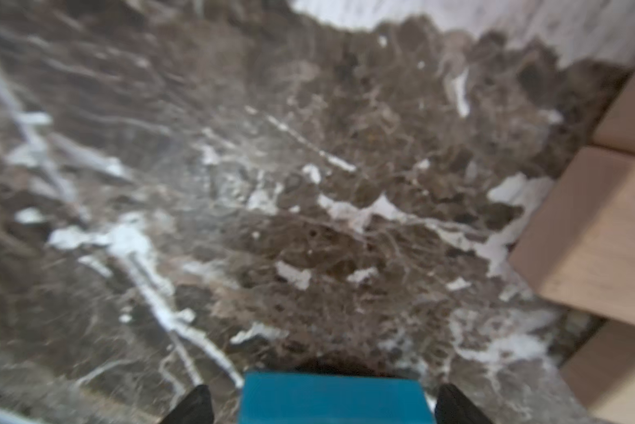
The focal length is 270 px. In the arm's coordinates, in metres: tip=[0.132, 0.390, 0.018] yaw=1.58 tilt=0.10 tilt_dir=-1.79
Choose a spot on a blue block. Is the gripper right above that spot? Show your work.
Blue block: pixel (329, 422)
Spot straight below the gripper: (325, 401)
Gap right in the image ≈ 0.002 m
Gap up in the image ≈ 0.005 m, after correcting for the viewing angle (in raw pixels, the point is below the landing spot)
Image right, in the arm's axes = (cos(yaw), sin(yaw)) = (cos(1.58), sin(1.58)) = (-0.009, 1.000)
Image up, in the arm's axes = (-sin(yaw), cos(yaw)) = (-1.000, -0.009)
Move = gap right × image right + gap up × image up = 0.002 × (-0.009, 1.000) + 0.005 × (-1.000, -0.009) = (-0.005, 0.002) m
Target = tip + move = (0.132, 0.390) + (-0.005, 0.002) = (0.127, 0.392) m
Distance to move = √((-0.005)² + 0.002²) = 0.005 m
Lined up (within 0.02 m)? 0.005 < 0.02, so yes
